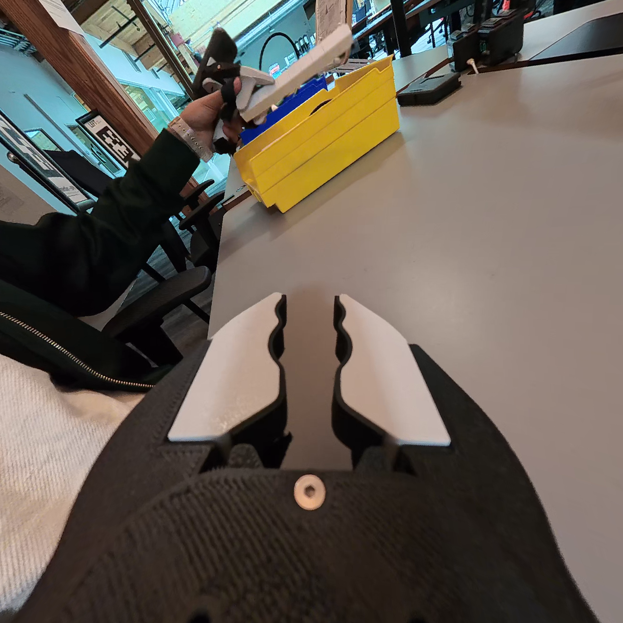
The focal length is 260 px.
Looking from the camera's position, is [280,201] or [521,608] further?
[280,201]

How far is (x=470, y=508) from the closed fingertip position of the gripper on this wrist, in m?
0.109

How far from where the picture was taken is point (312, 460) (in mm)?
167

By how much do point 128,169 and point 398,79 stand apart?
740 mm

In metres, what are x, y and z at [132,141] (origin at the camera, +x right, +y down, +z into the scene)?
(-1.020, -0.970, 1.489)

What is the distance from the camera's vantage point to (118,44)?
4816mm

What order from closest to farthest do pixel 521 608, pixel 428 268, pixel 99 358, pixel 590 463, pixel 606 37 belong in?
1. pixel 521 608
2. pixel 590 463
3. pixel 428 268
4. pixel 99 358
5. pixel 606 37

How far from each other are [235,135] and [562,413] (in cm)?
58.4

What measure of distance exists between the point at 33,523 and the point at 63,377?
13.2 cm

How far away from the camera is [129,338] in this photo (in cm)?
43.6

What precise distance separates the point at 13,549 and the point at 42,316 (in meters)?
0.216

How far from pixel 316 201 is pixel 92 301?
403mm

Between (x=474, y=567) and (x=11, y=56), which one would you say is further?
(x=11, y=56)

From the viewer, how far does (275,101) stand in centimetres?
44.4

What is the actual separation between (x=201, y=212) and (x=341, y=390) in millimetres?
1073

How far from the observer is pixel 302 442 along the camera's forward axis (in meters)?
0.178

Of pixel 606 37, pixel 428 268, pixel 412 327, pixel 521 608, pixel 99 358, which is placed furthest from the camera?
pixel 606 37

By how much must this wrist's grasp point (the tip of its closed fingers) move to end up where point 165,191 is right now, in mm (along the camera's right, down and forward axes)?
(-264, -210, 327)

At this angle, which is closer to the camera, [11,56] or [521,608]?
[521,608]

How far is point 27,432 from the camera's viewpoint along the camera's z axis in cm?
21.5

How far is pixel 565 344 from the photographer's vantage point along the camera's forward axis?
0.143 metres

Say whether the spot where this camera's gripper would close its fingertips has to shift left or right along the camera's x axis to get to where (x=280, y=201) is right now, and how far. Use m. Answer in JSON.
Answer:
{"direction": "left", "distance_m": 0.054}

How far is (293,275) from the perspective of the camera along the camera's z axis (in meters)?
0.326

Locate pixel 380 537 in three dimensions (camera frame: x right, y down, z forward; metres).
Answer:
(0.012, 0.039, 0.045)

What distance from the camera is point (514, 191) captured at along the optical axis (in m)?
0.237

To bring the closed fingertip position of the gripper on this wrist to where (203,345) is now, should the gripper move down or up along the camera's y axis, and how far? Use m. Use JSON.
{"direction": "down", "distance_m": 0.019}

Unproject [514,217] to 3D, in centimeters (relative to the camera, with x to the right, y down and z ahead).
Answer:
(16.9, -7.8, 21.8)
